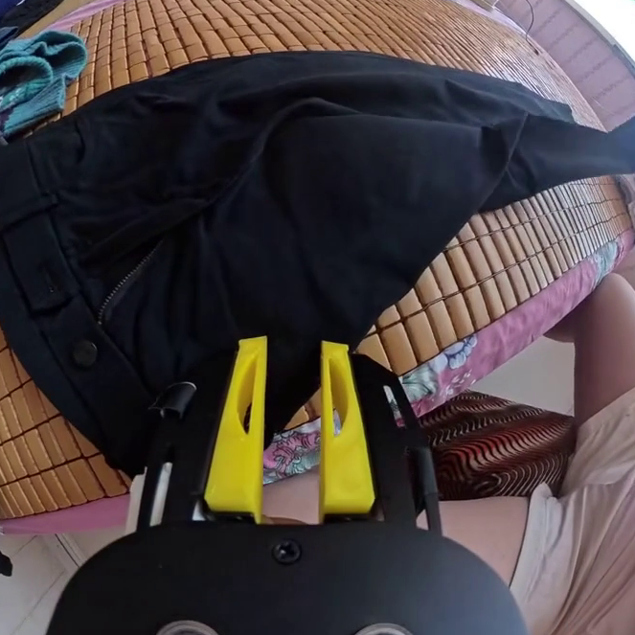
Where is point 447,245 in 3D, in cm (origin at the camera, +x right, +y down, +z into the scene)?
(12.0, -6.7, 23.1)

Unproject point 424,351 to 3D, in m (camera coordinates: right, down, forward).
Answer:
(0.089, 0.027, 0.214)

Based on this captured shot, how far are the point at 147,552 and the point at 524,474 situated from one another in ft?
1.259

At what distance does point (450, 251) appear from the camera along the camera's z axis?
0.758ft

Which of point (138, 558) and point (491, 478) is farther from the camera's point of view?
point (491, 478)

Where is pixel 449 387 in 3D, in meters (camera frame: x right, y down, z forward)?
(0.131, 0.066, 0.244)

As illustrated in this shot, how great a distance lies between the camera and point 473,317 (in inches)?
9.02

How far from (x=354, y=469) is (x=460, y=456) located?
355 mm

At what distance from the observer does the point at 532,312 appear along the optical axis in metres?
0.260

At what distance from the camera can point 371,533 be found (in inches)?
1.80

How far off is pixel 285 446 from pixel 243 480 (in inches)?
5.63

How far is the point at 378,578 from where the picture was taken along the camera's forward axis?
3.7 centimetres

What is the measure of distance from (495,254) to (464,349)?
0.107 meters

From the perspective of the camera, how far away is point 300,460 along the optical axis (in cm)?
20.0

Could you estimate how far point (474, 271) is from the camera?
234 mm

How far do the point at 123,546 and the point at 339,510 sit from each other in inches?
2.09

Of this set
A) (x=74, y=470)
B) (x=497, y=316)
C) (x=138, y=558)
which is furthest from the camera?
(x=497, y=316)

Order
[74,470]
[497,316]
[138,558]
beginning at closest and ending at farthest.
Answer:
[138,558] → [74,470] → [497,316]

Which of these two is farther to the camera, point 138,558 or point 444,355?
point 444,355

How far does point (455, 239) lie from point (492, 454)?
11.27 inches

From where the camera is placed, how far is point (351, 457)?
0.070 metres

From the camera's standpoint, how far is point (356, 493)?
2.36 inches
